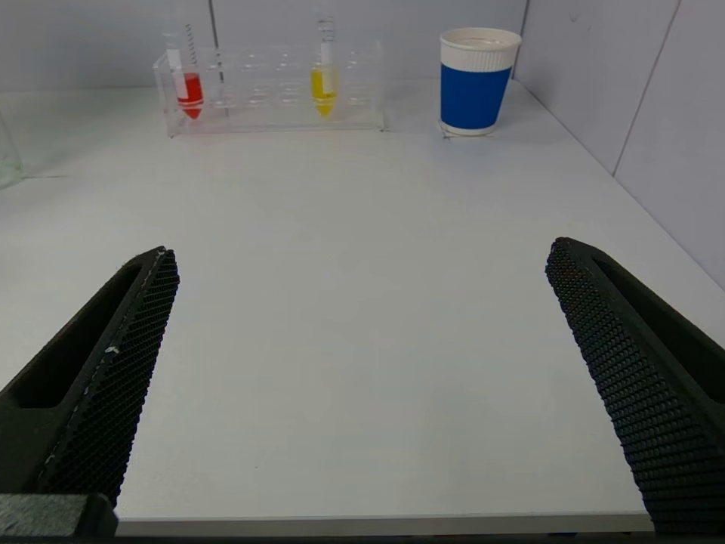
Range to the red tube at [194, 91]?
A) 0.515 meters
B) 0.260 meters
A
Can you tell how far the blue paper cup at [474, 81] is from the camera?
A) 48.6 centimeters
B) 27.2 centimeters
A
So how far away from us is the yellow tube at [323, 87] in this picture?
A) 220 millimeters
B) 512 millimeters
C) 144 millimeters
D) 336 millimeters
B
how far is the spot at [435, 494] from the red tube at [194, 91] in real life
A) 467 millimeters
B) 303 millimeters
A
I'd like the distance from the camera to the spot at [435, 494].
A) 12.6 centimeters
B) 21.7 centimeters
B
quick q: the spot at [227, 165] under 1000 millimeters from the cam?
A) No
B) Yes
B
